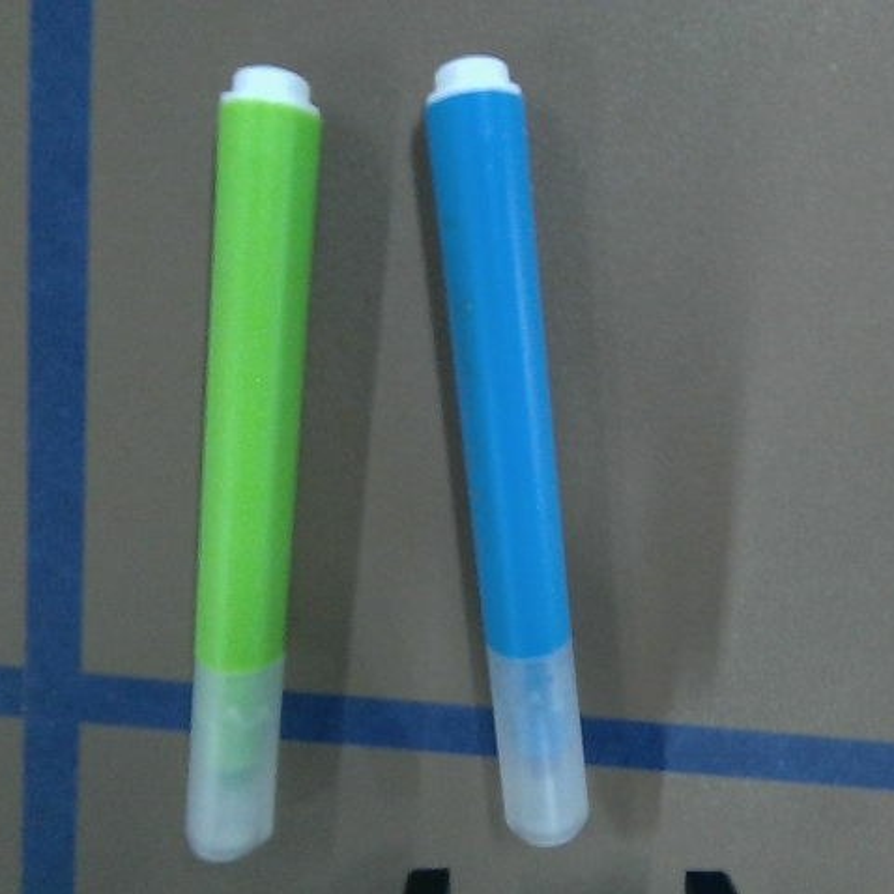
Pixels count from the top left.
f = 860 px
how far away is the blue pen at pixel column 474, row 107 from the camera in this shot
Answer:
Somewhere near 13 centimetres.
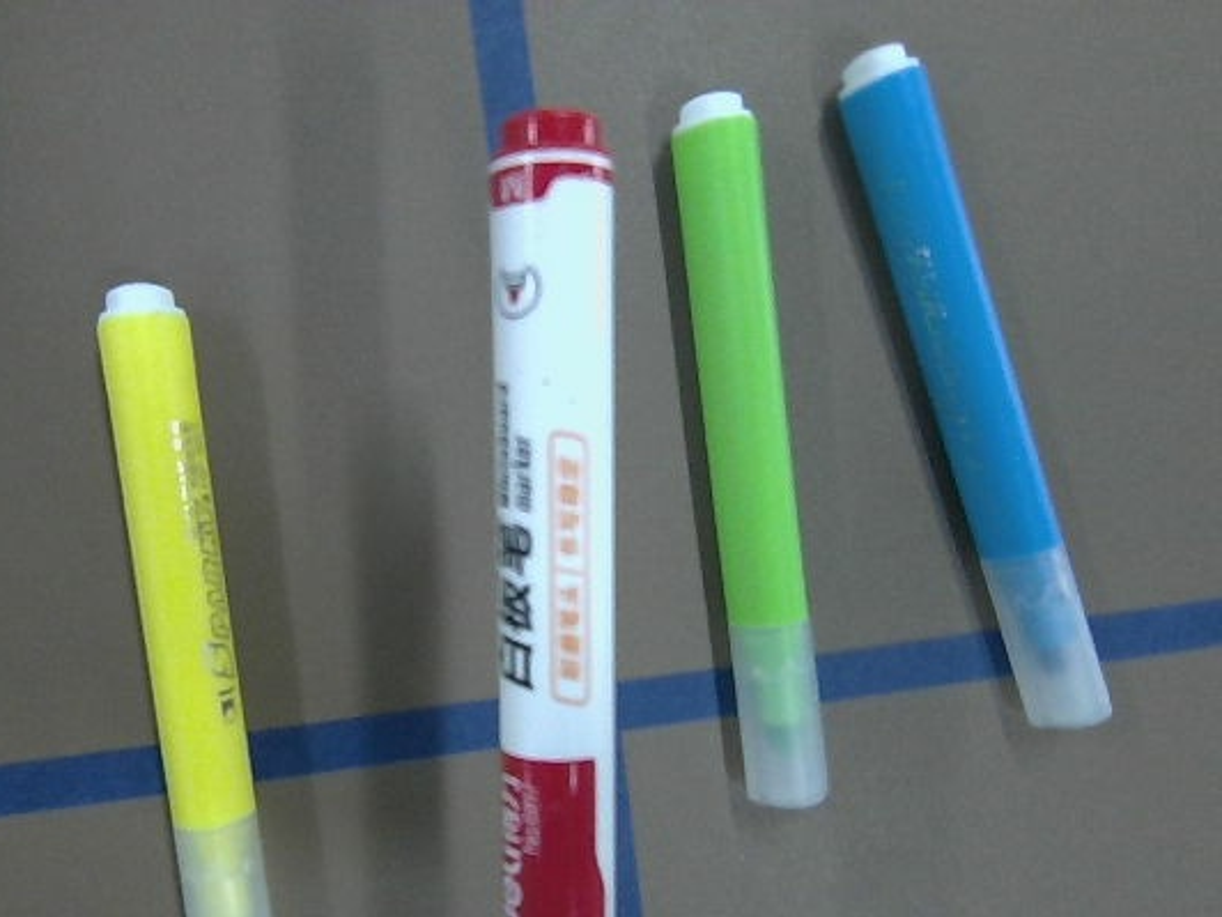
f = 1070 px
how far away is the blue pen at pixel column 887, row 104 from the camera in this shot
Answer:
Somewhere near 19 centimetres.
